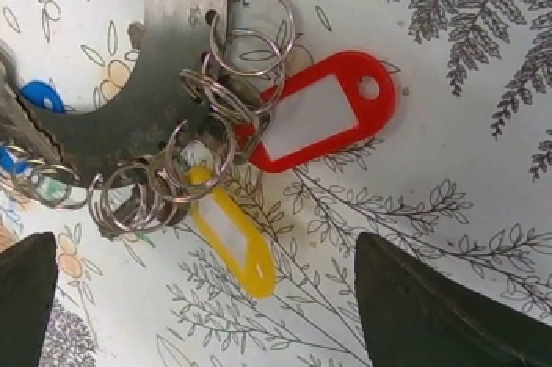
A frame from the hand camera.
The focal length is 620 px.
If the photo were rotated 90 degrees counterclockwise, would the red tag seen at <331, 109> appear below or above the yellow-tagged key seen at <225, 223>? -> above
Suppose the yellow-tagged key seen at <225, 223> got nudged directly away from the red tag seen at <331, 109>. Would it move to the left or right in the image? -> left
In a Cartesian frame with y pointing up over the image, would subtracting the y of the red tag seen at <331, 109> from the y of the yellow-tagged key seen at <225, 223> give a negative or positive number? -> negative
